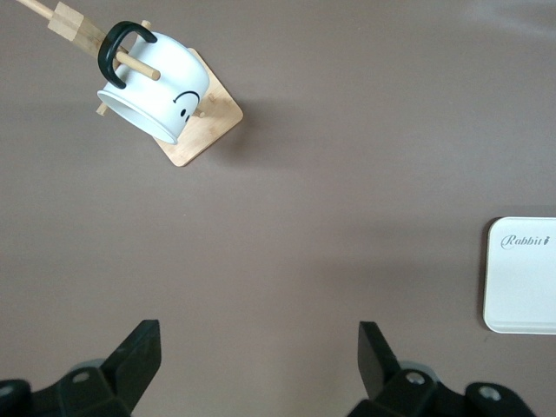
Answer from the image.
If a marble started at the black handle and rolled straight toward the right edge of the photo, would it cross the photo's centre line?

yes

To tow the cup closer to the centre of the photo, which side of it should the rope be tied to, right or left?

right

